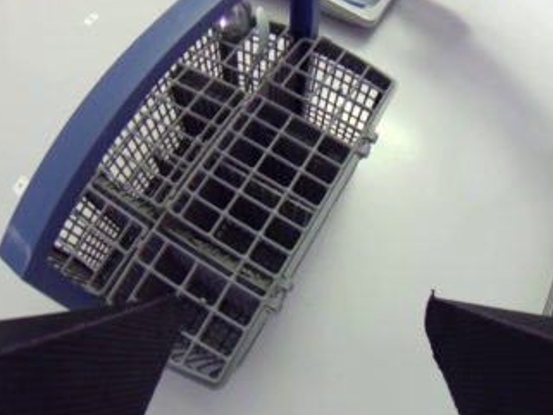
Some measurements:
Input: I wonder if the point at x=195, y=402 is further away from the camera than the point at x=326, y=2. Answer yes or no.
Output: no
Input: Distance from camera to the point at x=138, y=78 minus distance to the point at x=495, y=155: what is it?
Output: -0.239 metres
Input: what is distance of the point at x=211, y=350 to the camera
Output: 0.179 metres
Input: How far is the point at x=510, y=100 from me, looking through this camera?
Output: 0.386 metres
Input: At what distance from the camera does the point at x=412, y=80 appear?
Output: 0.389 metres
